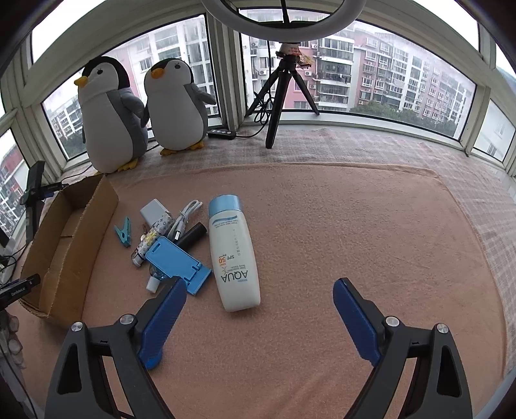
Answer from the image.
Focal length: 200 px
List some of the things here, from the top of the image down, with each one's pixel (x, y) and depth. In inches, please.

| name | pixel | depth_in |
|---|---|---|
| black tripod | [286, 69] | 12.0 |
| penguin plush toy | [175, 106] | 12.5 |
| white power adapter | [153, 210] | 10.2 |
| patterned cylindrical tube | [161, 227] | 9.2 |
| teal clothespin | [124, 235] | 9.9 |
| black cylindrical tube | [185, 242] | 9.2 |
| white sunscreen bottle | [233, 259] | 8.0 |

